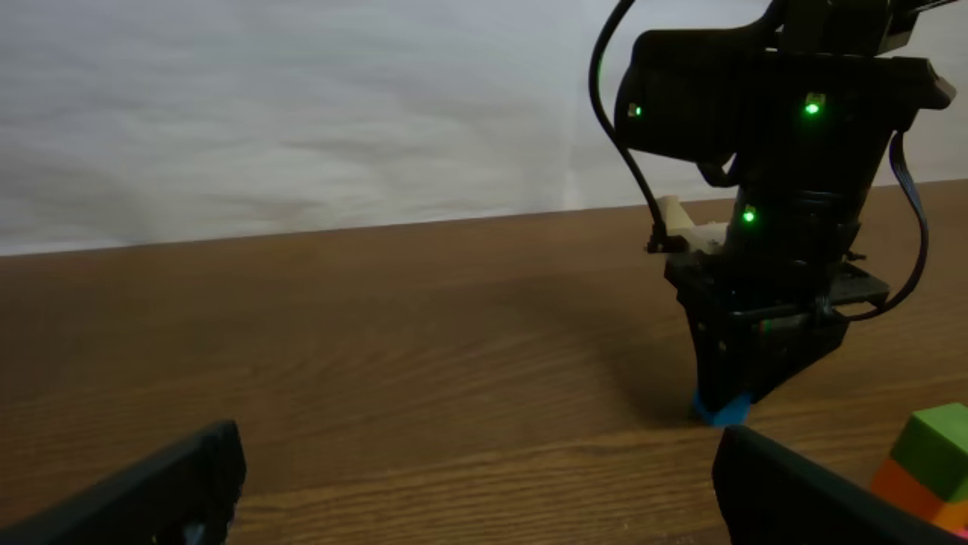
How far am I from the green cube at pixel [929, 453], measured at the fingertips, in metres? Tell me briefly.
Around 0.249 m, I'd say.
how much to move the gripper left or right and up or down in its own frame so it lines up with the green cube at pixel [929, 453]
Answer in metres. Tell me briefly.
You'd move 0.203 m right and 0.099 m down.
